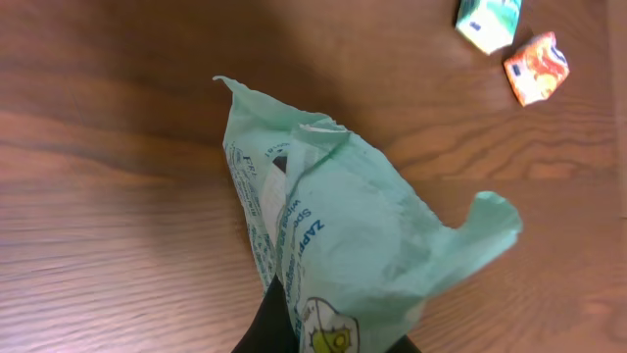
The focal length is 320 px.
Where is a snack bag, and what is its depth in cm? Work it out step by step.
Position in the image: (536, 68)
Edges: (526, 45), (549, 95)
Size in pixels = sqrt((549 - 526)^2 + (95 - 45)^2) = 55 px
Actual size ≈ 6.0 cm
Depth = focal length * actual size / size in pixels = 320 * 6.0 / 55 = 34.9 cm
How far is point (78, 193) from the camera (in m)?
0.15
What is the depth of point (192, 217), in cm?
17.2
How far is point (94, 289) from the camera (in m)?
0.15
